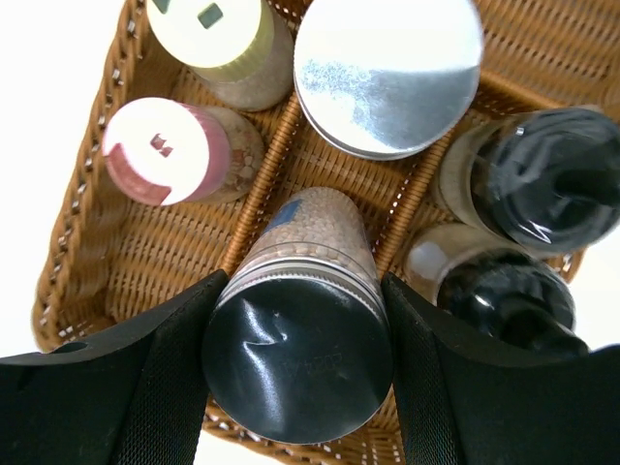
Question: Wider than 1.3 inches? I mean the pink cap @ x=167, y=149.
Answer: yes

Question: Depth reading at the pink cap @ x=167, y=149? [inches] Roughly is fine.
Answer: 6

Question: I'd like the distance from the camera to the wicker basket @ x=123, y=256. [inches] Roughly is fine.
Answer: 11

